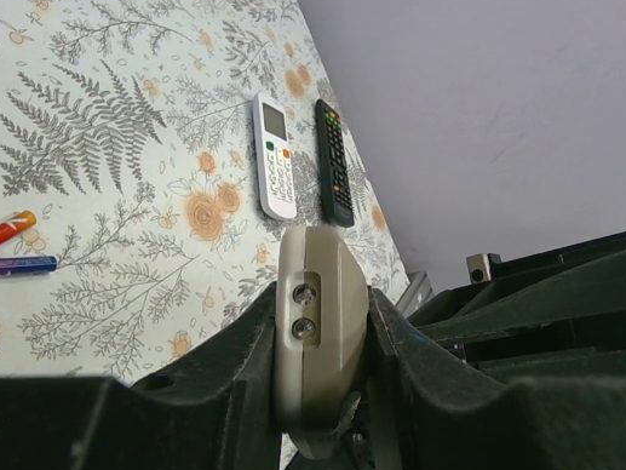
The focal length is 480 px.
- The spot at [505, 366] vs the spot at [481, 298]: is the first one farther from the camera? Reply YES or NO.
- NO
- distance from camera to the spot at [320, 211]?
- 59.8 cm
- What depth does the camera see the spot at [475, 339] at?
- 15.6 cm
- between the spot at [576, 177] and the spot at [87, 5] which is further from camera
- the spot at [576, 177]
- how far apart the spot at [481, 298] and the spot at [413, 265]
- 64.0 cm
- Work out how far the spot at [413, 265] is from the camera's viewpoint.
- 81.9 cm
